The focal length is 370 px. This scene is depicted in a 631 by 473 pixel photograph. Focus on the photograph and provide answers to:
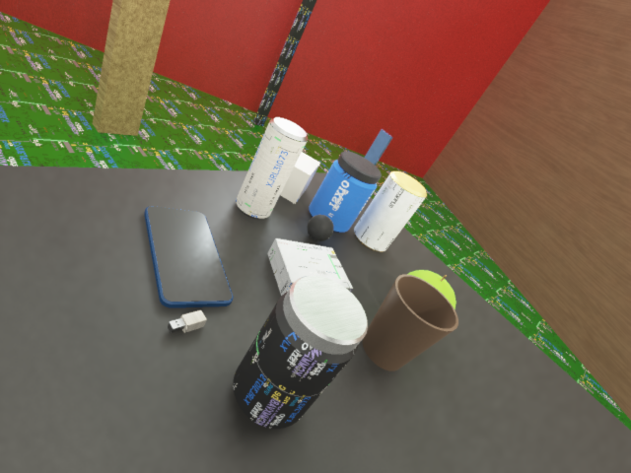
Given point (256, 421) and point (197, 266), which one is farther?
point (197, 266)

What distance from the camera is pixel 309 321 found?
243mm

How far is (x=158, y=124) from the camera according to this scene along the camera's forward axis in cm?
265.8

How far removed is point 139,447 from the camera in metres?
0.247

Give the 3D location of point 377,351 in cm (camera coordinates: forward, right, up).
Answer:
(40.4, 6.7, -12.5)

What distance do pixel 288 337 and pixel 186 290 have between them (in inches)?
5.96

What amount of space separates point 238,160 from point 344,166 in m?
2.396

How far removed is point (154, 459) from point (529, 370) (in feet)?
1.733

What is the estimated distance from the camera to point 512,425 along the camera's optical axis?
0.439 m

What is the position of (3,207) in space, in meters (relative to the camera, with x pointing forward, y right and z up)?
(0.343, -0.288, 0.027)

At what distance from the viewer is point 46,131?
2011 millimetres

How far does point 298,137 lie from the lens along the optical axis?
461mm

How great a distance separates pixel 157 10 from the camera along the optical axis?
1986 mm

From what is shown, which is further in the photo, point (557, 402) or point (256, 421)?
point (557, 402)

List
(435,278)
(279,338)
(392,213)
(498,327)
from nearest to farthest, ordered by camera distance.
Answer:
(279,338) < (435,278) < (392,213) < (498,327)

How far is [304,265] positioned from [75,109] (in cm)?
251.4

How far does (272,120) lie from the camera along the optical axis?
466 millimetres
